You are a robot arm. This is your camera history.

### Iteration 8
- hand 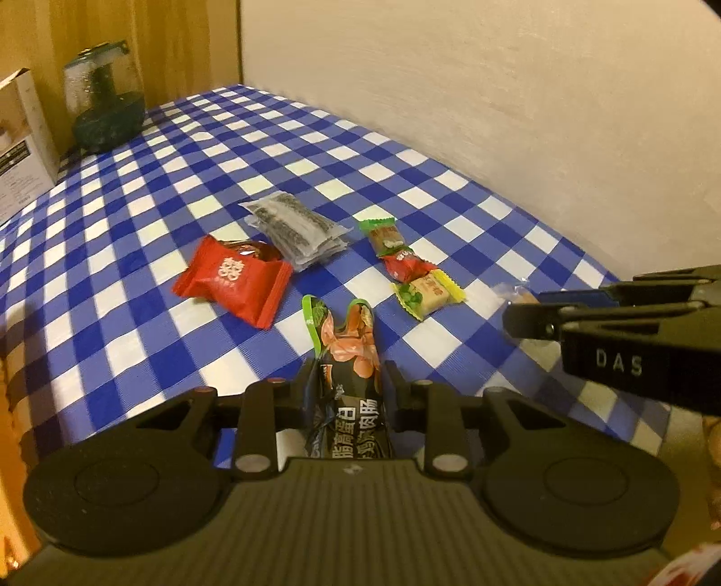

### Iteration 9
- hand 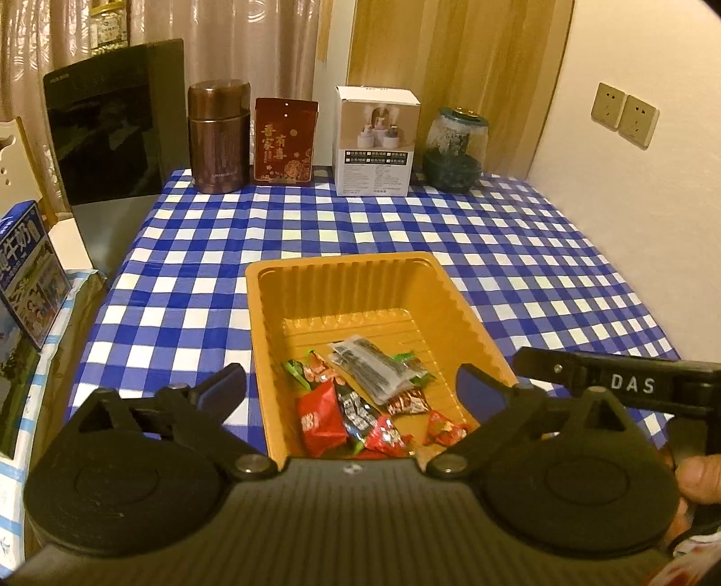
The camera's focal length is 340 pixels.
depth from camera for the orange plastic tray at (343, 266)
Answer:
Its depth is about 35.6cm.
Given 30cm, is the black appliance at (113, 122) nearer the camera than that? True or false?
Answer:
False
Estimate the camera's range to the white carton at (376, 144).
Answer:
It's about 53.2cm away.
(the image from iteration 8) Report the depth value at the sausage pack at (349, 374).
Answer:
14.0cm or so.
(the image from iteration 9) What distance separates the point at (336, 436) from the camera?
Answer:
The point at (336, 436) sits about 24.2cm away.
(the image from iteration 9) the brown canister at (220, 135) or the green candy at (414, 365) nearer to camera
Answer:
Closer: the green candy
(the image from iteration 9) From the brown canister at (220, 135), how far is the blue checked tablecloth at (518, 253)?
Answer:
About 53.8cm, straight-line.
